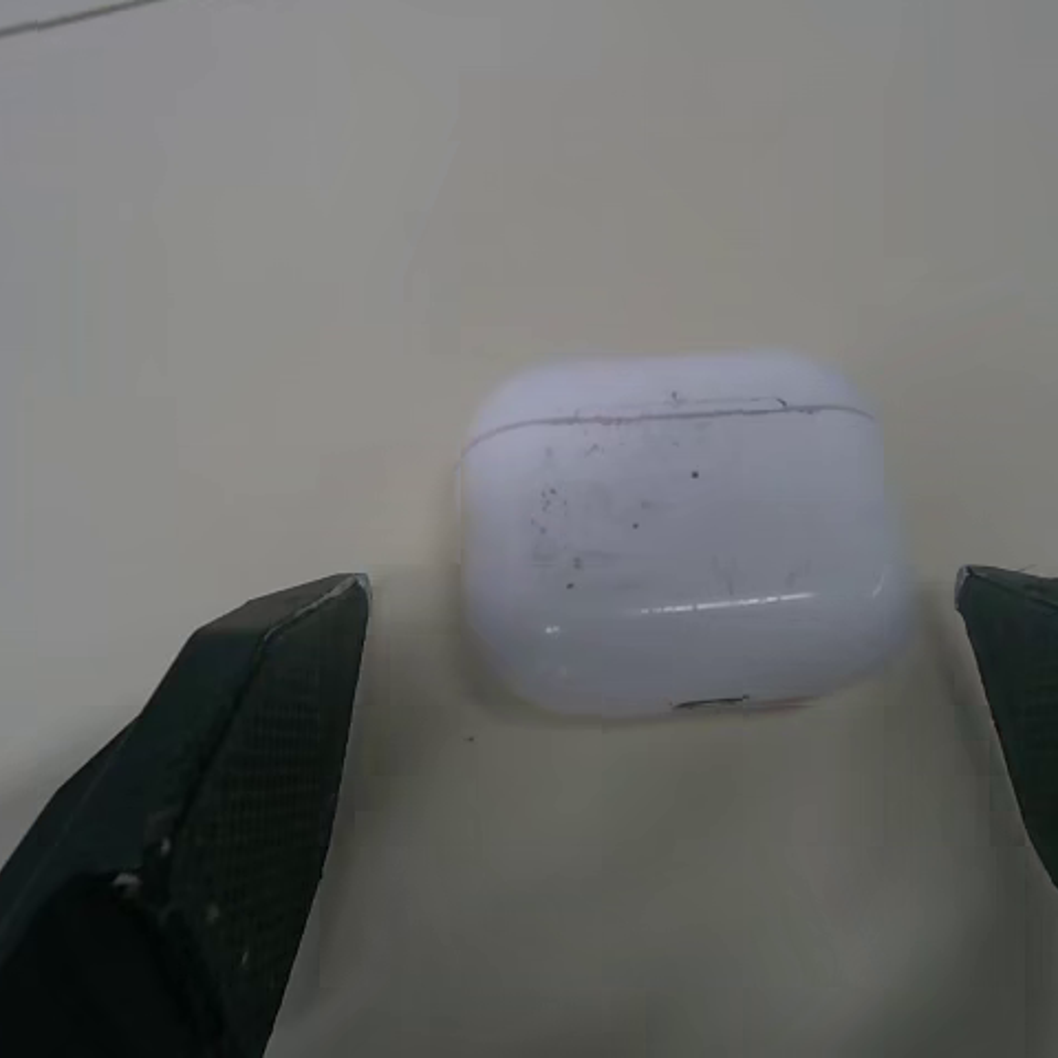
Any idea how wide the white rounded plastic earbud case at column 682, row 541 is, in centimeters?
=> Looks like 4.8 cm.
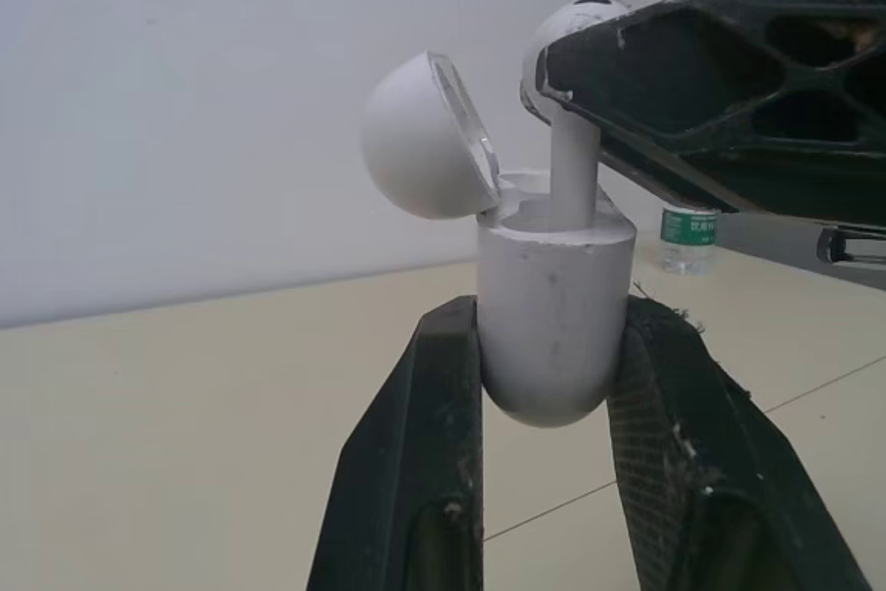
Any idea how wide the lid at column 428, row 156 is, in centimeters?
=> Looks like 1.6 cm.
